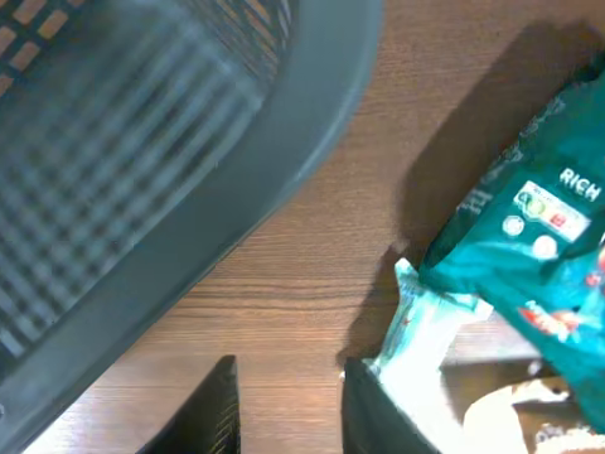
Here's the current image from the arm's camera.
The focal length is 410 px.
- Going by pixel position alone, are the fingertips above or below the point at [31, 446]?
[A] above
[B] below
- A
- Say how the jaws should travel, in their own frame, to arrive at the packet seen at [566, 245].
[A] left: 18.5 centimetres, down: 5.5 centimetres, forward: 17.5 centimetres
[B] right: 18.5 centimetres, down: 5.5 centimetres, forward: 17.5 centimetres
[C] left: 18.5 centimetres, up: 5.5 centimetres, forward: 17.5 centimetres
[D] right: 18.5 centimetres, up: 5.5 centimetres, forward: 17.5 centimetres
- B
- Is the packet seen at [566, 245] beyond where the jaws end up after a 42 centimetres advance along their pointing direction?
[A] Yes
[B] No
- B
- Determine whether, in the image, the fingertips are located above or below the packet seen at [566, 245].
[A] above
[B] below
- B
